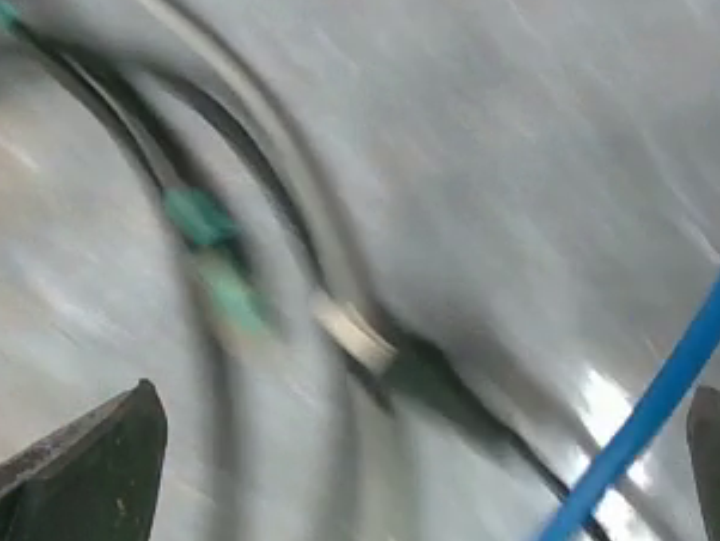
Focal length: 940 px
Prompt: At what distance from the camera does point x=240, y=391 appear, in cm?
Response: 27.7

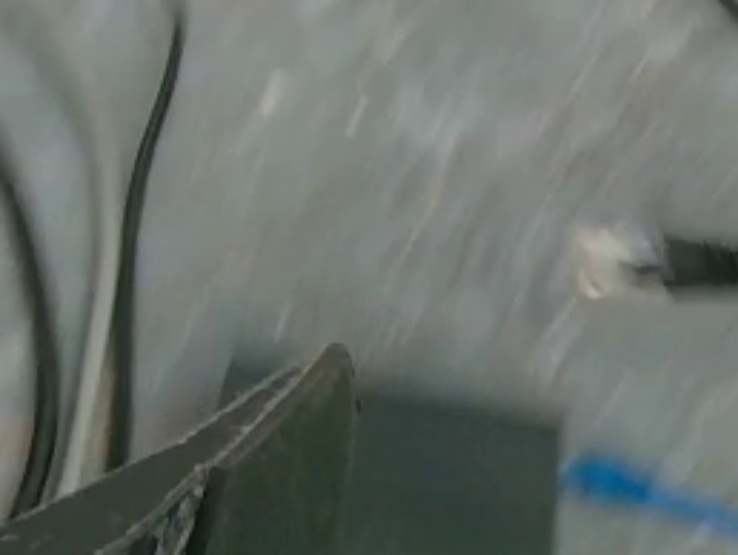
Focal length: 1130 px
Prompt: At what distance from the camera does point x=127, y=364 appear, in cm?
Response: 34.4

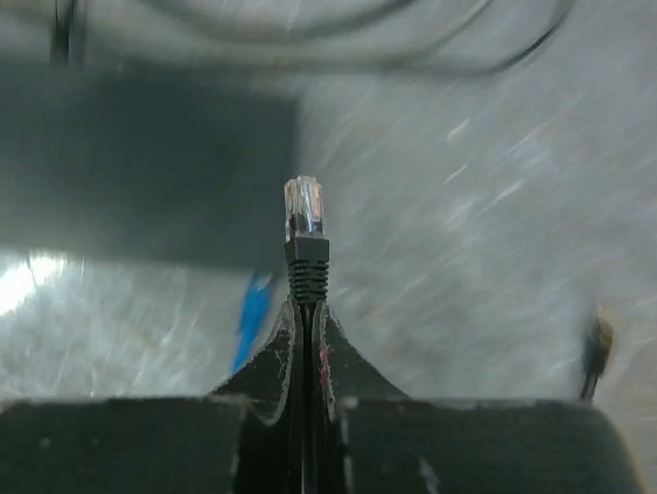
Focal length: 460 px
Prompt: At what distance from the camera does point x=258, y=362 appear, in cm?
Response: 9.4

